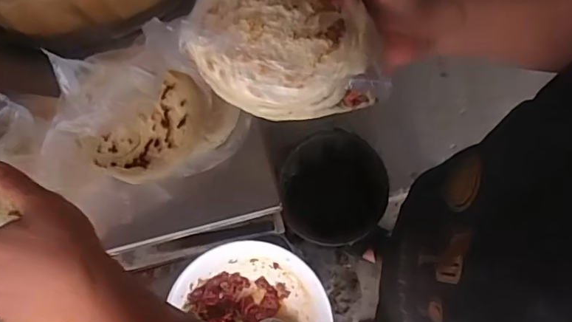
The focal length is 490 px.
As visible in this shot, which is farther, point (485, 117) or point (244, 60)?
point (485, 117)

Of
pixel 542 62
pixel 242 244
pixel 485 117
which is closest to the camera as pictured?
pixel 542 62

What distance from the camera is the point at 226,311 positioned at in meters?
0.700

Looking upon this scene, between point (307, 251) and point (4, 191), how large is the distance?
785 millimetres

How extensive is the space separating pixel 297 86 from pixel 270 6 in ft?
0.192

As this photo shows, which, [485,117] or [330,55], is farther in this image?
[485,117]

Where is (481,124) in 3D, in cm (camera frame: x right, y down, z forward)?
(56.2, -10.5, 138.6)

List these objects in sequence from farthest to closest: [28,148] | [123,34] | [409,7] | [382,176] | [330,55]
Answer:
[382,176], [123,34], [28,148], [409,7], [330,55]

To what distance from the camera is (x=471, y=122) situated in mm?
1387

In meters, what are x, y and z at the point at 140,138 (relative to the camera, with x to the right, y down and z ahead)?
(-0.132, -0.021, 0.458)

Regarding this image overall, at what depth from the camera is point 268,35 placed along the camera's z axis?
33.0 cm

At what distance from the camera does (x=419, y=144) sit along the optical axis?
4.544 feet

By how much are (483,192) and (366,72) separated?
0.424ft

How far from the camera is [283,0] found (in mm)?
338

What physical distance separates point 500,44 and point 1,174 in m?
0.429

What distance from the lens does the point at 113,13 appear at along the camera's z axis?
1.593ft

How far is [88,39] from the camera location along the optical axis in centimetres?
53.7

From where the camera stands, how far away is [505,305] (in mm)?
271

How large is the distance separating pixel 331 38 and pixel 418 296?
24.7 centimetres

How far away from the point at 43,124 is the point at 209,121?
15.3 cm

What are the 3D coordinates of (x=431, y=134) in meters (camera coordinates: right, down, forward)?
(0.418, -0.075, 1.391)

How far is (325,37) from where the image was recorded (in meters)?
0.329
